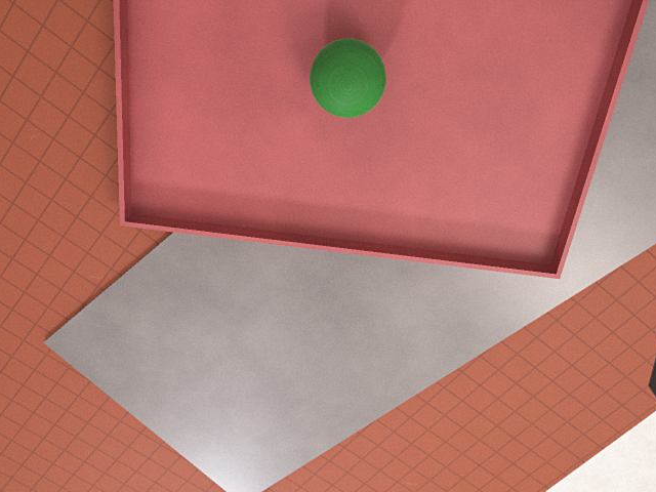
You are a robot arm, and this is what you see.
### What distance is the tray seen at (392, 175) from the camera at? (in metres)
0.380 m

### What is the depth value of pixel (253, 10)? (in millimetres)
342 mm

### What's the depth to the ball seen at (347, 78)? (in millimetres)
316 mm

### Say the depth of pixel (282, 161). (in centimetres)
37.9 cm

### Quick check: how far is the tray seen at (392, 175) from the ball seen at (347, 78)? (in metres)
0.083 m

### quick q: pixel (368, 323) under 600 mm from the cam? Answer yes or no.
yes

